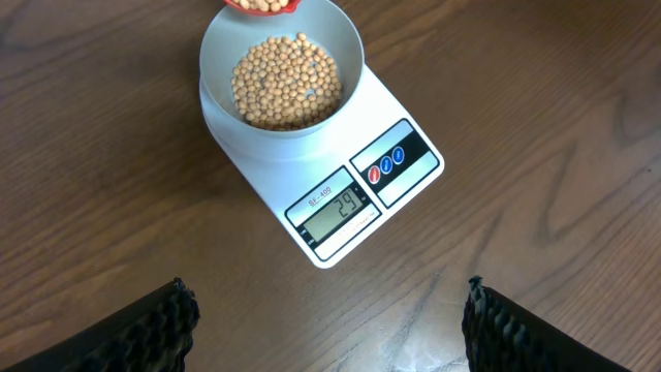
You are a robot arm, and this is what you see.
How far does the TCP still need to travel forward to reach the level of the bowl located at x=346, y=41? No need to be exact.
=> 22 cm
Is the gripper currently to the right of the scale located at x=414, y=123, so that it must move left? Write 1 for yes and 0 for no.
=> 0
how far sideways is the bowl located at x=346, y=41 from the tool tip
No need to be exact.
=> right by 1 cm
Would a 50 cm advance of the TCP along its approach vector fall short of the scale located at x=414, y=123? Write 1 for yes and 0 for no.
=> 0
Looking through the wrist camera, do I go up or down to face the bowl located at x=346, y=41 head-on?
=> up
